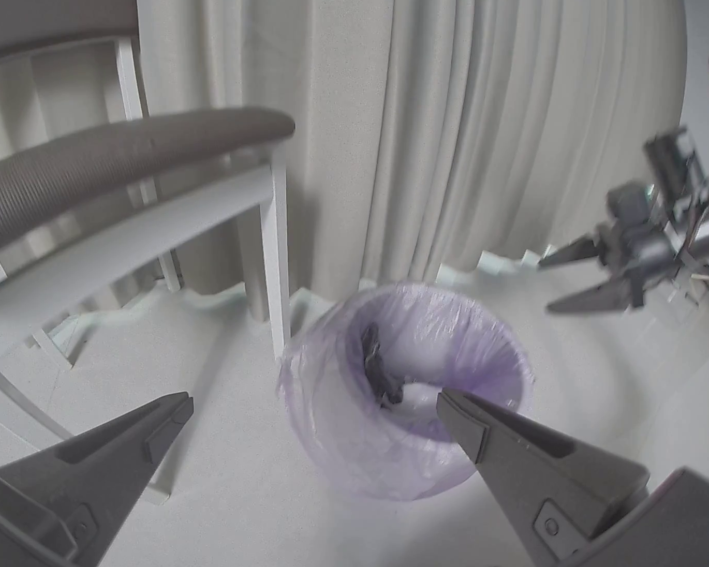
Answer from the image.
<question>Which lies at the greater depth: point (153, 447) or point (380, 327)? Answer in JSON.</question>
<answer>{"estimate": "point (380, 327)"}</answer>
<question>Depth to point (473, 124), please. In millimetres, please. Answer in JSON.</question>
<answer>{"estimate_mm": 465}</answer>
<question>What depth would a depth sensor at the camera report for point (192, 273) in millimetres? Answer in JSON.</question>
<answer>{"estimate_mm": 554}</answer>
